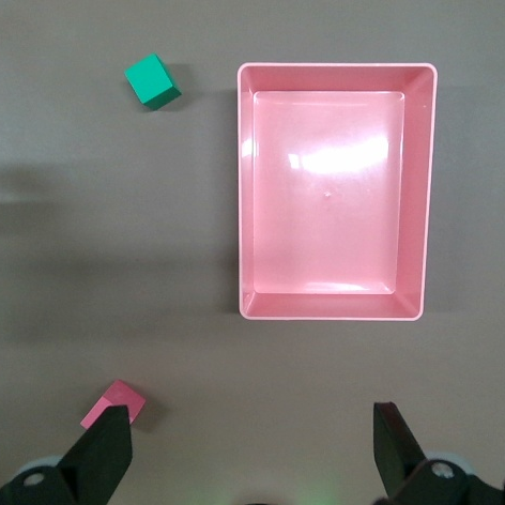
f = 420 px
Which way should the pink cube at (119,395) slide to get farther from the centre of the photo, right or left?
left
When adding a border on one side to centre the pink cube at (119,395), which side gets the border, left or right?
left
